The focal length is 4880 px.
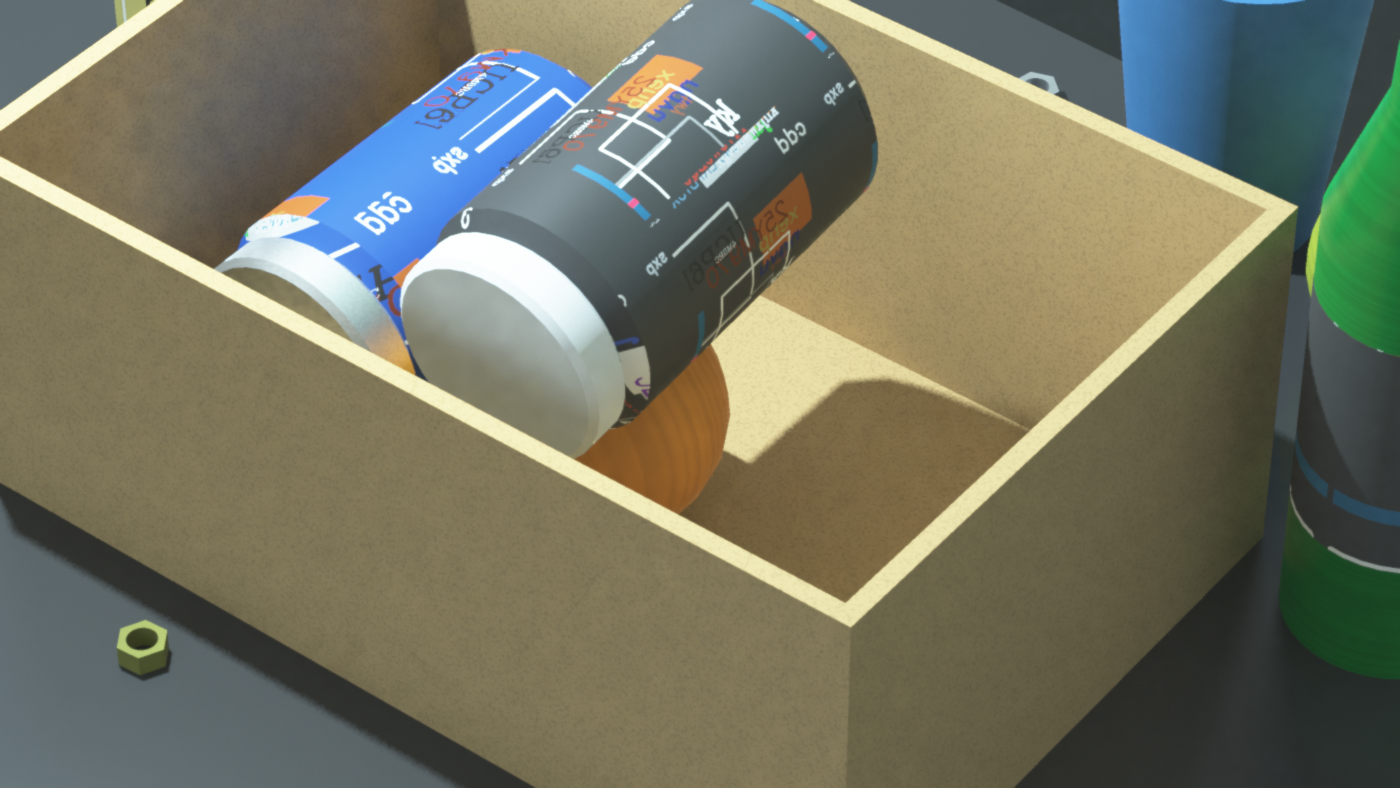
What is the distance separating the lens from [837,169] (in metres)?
1.30

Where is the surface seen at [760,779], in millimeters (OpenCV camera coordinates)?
(15, 97, 1231)

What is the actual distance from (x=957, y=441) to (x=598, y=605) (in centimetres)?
19.4

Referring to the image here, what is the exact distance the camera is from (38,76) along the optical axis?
1.53 m

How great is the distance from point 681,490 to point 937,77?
13.4cm

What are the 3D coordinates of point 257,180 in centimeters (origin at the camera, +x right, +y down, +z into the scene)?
(-12.9, -6.2, 142.6)

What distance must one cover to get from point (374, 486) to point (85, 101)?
0.499 feet

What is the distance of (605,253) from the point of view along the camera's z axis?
124.9 centimetres

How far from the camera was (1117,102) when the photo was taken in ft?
4.98

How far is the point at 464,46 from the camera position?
1.47m

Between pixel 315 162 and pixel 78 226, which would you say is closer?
pixel 78 226

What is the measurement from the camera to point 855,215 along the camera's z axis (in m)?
1.40

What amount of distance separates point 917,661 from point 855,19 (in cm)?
22.0

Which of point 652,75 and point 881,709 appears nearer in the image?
point 881,709

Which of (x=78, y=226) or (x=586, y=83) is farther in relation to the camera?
(x=586, y=83)

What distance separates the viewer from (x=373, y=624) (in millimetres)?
1305

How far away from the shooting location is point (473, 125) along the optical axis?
4.530ft

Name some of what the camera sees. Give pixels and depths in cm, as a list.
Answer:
- jar (642, 223): 125.7 cm
